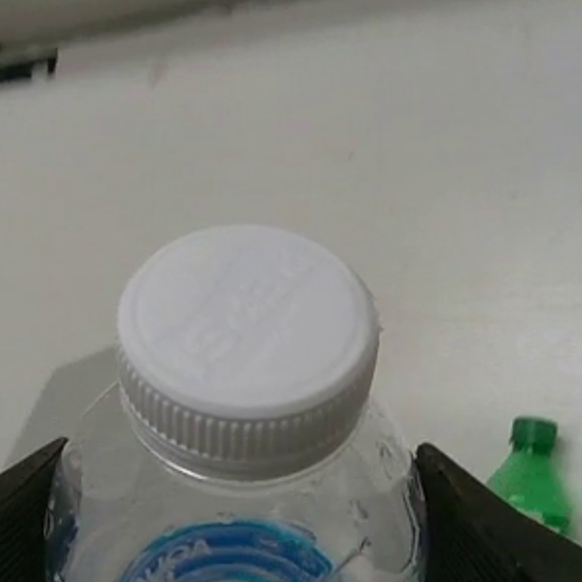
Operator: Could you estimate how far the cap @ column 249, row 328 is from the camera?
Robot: About 10.8 cm.
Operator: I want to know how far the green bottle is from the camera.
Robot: About 51.1 cm.
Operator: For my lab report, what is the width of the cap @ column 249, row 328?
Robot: About 3.5 cm.
